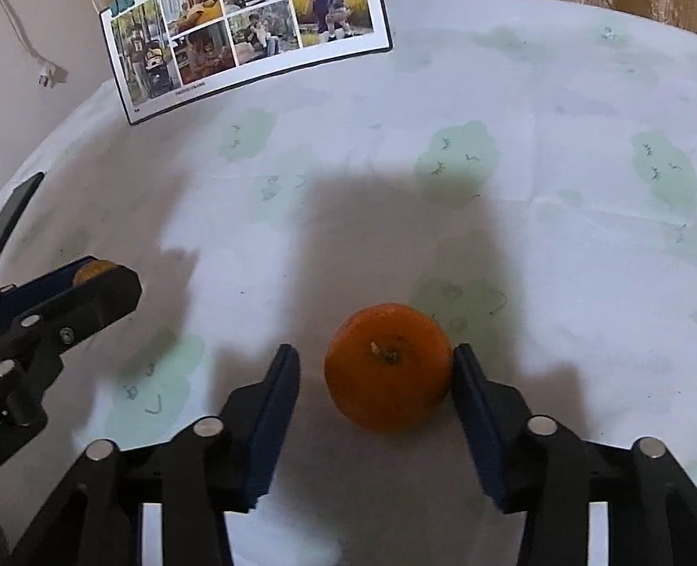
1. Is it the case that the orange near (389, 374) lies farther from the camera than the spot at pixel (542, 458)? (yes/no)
Yes
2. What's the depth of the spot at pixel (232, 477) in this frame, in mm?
69 millimeters
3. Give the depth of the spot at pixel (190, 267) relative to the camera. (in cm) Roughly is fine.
18 centimeters
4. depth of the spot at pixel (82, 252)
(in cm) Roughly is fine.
22 centimeters
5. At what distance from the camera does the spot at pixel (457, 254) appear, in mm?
151 millimeters
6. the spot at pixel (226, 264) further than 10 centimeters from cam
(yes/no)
Yes
